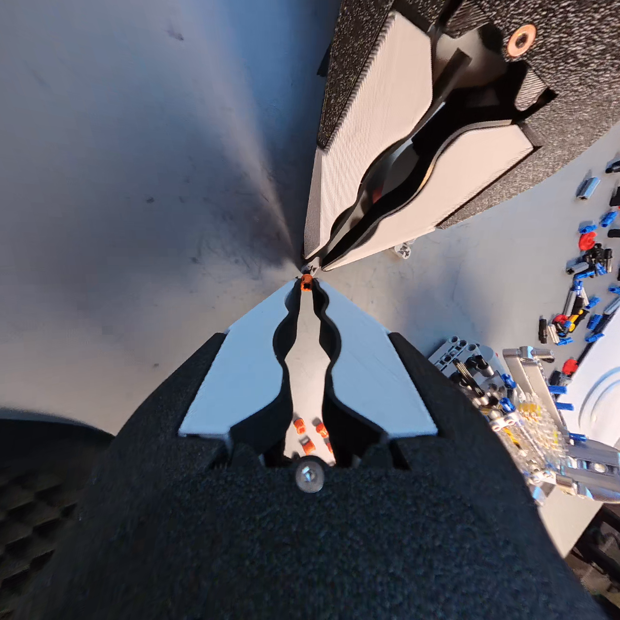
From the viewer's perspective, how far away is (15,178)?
113 millimetres

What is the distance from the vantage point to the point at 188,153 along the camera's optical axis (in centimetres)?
12.9

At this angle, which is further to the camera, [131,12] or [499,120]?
[131,12]

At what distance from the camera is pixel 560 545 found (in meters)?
0.377

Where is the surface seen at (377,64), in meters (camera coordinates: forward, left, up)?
(0.079, -0.021, 0.075)

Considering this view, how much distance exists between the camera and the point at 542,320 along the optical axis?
0.766 feet

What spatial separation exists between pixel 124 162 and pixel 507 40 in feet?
0.492

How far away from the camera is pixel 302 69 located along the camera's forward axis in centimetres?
13.4

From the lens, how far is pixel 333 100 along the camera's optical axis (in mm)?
87

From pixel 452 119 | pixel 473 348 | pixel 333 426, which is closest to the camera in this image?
pixel 333 426

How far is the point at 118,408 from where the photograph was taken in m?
0.152

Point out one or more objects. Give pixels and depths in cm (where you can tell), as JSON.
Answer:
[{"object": "small orange bush", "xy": [306, 282]}, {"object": "assembly", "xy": [503, 402], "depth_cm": 15.1}]

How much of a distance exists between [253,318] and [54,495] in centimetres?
14.6

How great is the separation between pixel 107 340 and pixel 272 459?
5.17 inches

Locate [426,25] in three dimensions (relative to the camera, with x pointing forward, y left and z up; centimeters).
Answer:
(7.2, -3.2, 7.9)

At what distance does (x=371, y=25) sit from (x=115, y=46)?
11.3 cm

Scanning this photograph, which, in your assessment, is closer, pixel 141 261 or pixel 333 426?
pixel 333 426

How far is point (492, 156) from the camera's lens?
0.094 m
